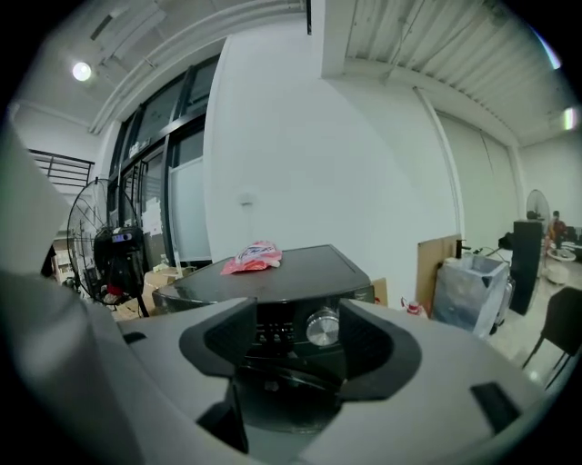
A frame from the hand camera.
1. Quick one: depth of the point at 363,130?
89.1 cm.
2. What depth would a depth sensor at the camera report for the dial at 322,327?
19.8 cm.
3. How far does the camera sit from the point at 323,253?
52.9 cm.
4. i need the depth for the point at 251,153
97.8 cm.
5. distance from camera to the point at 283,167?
96.6 cm.
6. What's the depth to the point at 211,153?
99.8 cm.
